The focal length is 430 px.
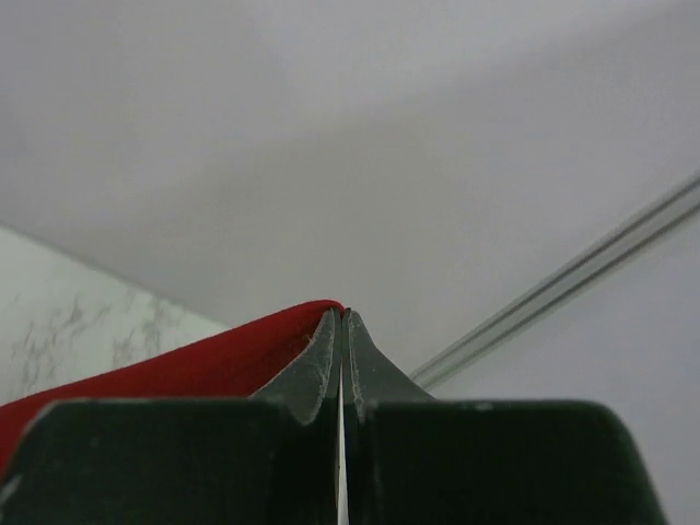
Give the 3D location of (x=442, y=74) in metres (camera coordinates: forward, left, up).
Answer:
(0.405, -0.090, 0.180)

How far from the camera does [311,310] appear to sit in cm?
16.4

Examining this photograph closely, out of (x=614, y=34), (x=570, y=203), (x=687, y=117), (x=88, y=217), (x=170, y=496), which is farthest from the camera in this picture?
(x=88, y=217)

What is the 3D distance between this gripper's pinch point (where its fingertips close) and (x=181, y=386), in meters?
0.067

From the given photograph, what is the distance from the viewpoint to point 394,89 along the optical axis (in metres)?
0.419

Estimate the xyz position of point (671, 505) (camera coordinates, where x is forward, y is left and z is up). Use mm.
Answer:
(341, -260, -195)

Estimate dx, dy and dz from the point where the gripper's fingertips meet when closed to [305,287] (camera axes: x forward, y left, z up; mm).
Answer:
(466, 59, -13)

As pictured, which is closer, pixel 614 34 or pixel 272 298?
pixel 614 34

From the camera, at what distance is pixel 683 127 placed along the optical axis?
1.347 feet

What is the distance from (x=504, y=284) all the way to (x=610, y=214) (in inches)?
5.93

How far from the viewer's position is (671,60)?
1.228 ft

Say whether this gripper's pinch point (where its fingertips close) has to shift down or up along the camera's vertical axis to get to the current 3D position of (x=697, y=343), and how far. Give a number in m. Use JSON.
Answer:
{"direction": "down", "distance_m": 0.052}

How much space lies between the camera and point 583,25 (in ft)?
1.197

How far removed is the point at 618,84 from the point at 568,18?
8.2 centimetres

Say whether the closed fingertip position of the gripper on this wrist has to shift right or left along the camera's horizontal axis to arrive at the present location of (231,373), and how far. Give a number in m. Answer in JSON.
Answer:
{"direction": "left", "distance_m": 0.042}

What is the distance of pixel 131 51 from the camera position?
1.382ft

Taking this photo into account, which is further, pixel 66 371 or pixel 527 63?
pixel 66 371

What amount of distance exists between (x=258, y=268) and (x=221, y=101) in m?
0.235

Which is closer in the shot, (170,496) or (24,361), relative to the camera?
(170,496)

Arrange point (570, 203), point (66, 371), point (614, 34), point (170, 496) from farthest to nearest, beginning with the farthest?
point (66, 371) > point (570, 203) > point (614, 34) > point (170, 496)

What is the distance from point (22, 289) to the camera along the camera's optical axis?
562 millimetres

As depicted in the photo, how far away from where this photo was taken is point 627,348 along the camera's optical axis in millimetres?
433

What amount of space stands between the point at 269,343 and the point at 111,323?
1.750ft

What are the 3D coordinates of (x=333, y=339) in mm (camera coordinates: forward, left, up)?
(116, 4, -21)

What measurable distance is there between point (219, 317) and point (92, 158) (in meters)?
0.292

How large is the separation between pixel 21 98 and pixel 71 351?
12.07 inches

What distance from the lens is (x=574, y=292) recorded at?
521mm
